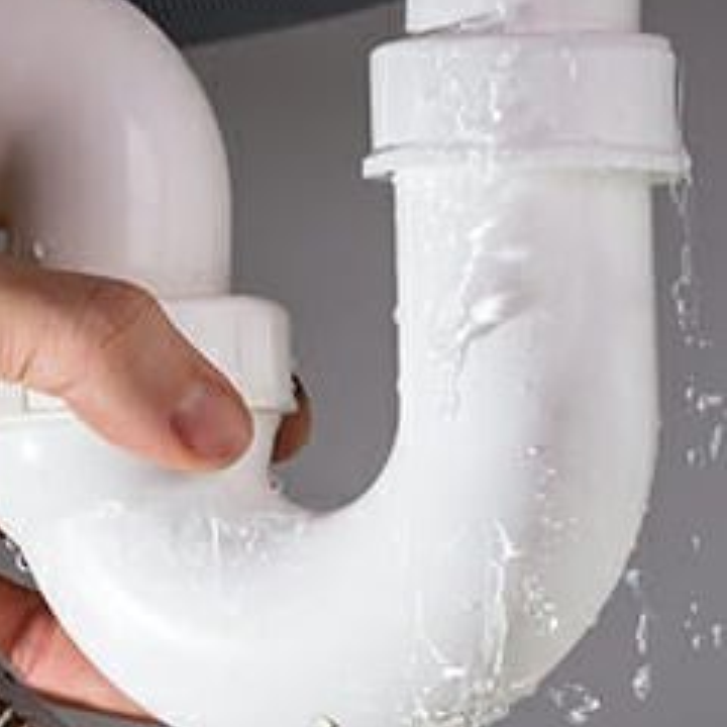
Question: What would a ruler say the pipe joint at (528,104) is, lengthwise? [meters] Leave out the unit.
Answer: 0.053

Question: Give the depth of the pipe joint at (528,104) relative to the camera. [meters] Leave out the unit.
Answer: 0.760

